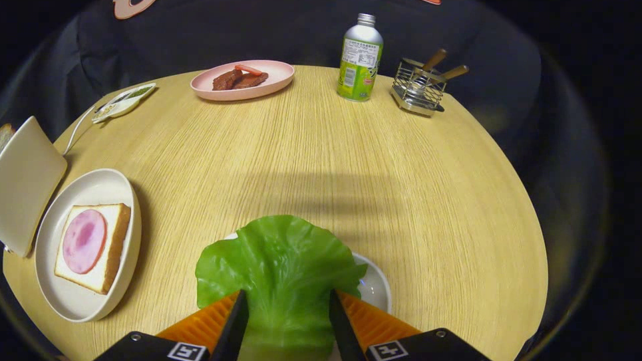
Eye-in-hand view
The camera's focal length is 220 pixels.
- pixel [210, 121] vs pixel [118, 280], which is further away
Answer in JSON.
- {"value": "pixel [210, 121]"}
- Can you tell if pixel [177, 165] is closer to the camera than pixel [292, 329]? Answer in JSON.
- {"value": false}
- Pixel [445, 198]: less than 100 millimeters from camera? Answer in JSON.
- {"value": false}
- How far would I have to move to get from pixel [379, 271] to pixel [292, 329] in a straight line? Answer in mm. Answer in JSON.
- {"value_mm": 84}
